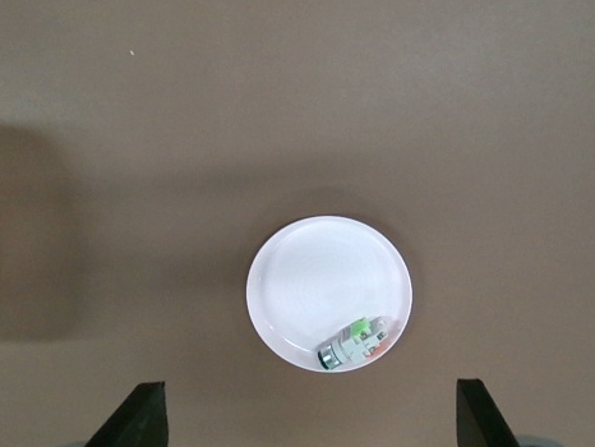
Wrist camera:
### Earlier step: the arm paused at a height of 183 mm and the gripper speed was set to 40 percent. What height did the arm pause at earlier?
183 mm

### Are the camera and the white plate at column 317, row 272 more than 1000 mm apart? True or false?
False.

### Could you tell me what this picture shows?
A round white plate sits on a plain brownish surface with a small white, green and silver object near its edge, and two dark gripper fingers show at the bottom of the view.

### Please compute the straight-line distance between the white plate at column 317, row 272 and the spot at column 245, row 392.
Approx. 178 mm.

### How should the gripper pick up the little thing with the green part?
Close the fingers gently around its body and lift it straight up without tipping the plate.

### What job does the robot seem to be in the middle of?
Possibly picking up or placing a small part

